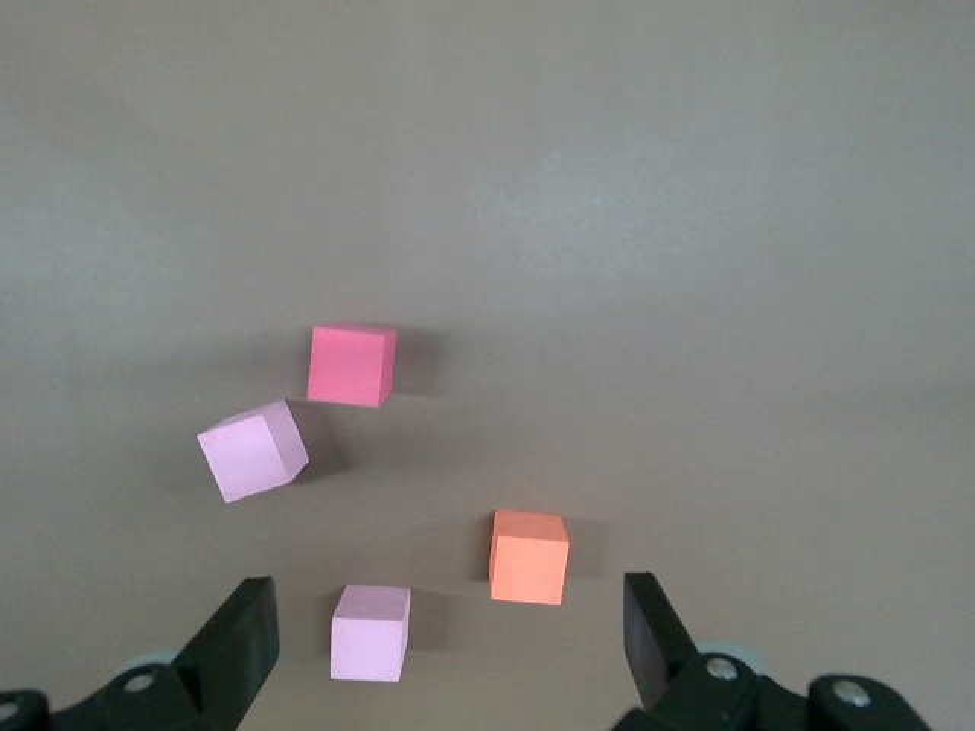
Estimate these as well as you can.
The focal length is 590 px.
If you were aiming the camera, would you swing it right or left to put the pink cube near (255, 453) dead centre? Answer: Left
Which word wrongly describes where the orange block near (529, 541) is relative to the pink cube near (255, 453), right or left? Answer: Left
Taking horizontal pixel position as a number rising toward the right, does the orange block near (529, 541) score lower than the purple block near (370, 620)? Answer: No
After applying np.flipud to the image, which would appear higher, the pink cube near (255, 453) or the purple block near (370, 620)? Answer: The purple block
